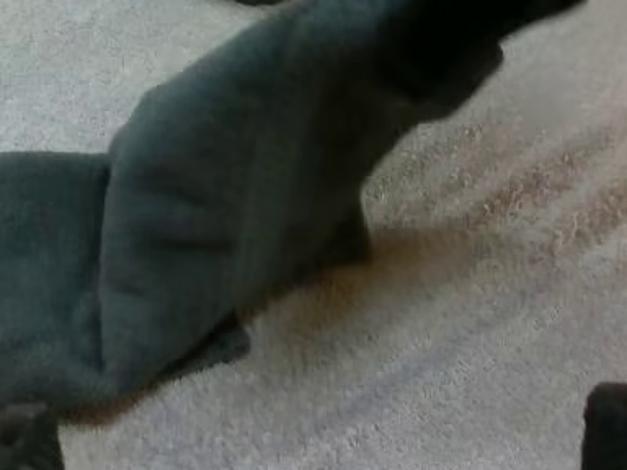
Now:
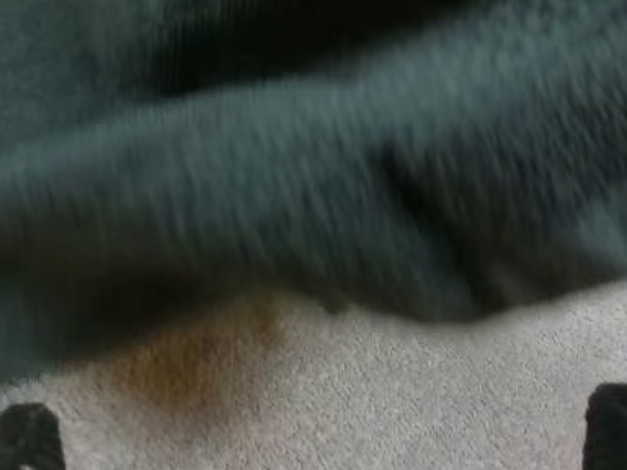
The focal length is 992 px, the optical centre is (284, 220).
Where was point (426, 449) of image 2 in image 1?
out of view
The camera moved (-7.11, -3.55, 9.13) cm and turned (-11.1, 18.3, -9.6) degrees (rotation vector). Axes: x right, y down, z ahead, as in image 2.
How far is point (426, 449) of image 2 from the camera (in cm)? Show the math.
In image 1: out of view, so can't triangulate
Depth by eye ≈ 34.8 cm
